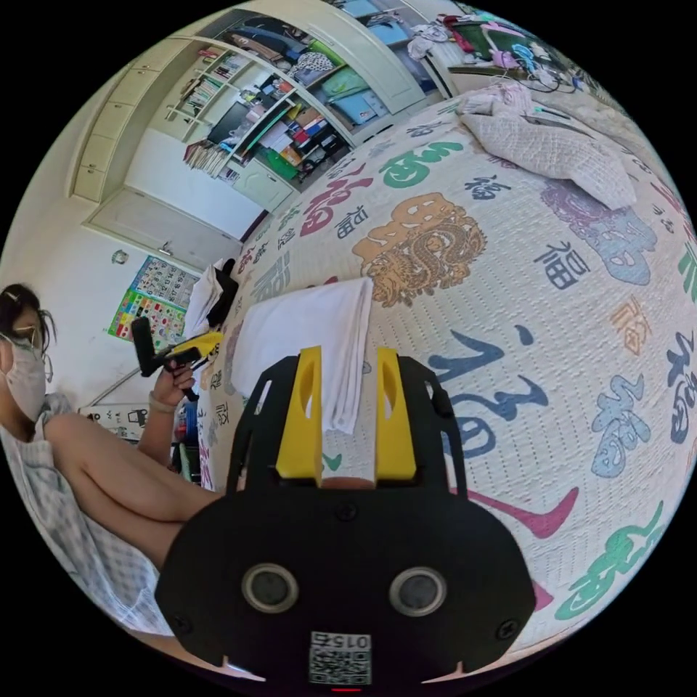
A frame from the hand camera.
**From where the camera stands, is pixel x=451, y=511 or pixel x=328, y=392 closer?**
pixel x=451, y=511

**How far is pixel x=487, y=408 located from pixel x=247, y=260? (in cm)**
89.5

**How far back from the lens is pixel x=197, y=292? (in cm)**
71.2

